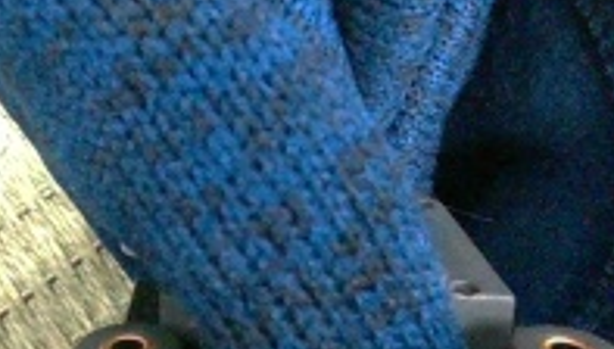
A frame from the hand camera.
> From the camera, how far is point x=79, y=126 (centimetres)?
7.0 centimetres from the camera.
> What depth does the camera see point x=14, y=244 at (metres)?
Maybe 0.232 metres.
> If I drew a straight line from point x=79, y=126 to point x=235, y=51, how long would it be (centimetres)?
Around 1.8 centimetres.
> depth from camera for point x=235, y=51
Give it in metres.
0.071 metres or so.
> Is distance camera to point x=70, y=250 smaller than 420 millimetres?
yes
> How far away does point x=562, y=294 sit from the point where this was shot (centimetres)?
15.4 centimetres, roughly.
